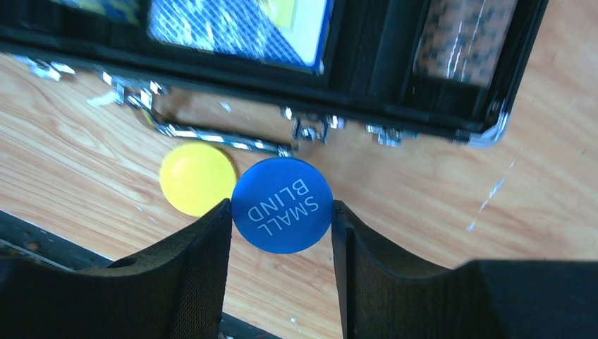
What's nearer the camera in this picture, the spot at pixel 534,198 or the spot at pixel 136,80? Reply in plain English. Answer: Depth-wise, of the spot at pixel 534,198 and the spot at pixel 136,80, the nearer is the spot at pixel 136,80.
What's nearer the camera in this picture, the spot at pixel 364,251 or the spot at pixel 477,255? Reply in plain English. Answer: Depth-wise, of the spot at pixel 364,251 and the spot at pixel 477,255, the nearer is the spot at pixel 364,251.
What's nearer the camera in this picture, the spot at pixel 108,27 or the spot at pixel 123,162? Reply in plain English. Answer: Depth-wise, of the spot at pixel 108,27 and the spot at pixel 123,162, the nearer is the spot at pixel 108,27.
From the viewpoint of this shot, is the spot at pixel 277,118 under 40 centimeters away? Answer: yes
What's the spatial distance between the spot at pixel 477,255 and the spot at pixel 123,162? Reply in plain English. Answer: Taking depth into account, the spot at pixel 477,255 and the spot at pixel 123,162 are 25.7 centimeters apart.
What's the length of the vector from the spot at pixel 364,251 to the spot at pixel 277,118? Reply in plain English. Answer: The spot at pixel 277,118 lies at a distance from the spot at pixel 364,251 of about 12.7 centimeters.
